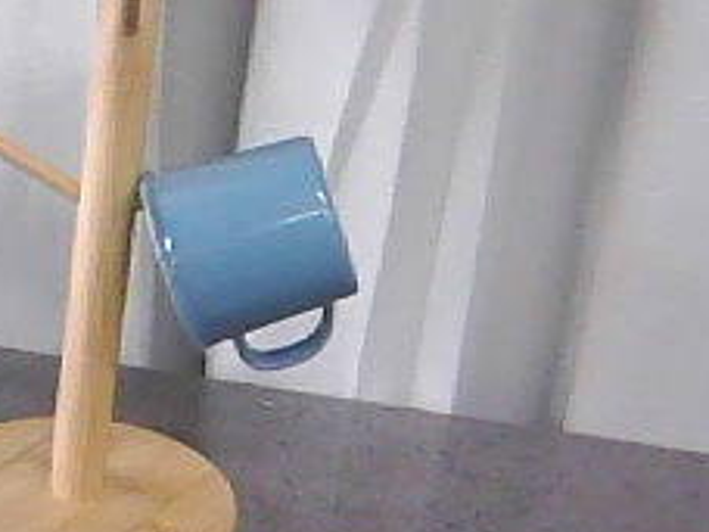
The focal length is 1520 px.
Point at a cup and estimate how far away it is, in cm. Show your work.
Location: (244, 228)
Edge pixels: (168, 285), (340, 233)
Size in the image = √((340 - 168)² + (285 - 233)²) = 180 px
Actual size ≈ 6.6 cm
Distance = focal length · actual size / size in the image = 1520 · 6.6 / 180 = 55.7 cm
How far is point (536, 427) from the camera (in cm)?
76.9
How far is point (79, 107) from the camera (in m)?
0.70
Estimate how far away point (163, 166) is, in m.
0.75
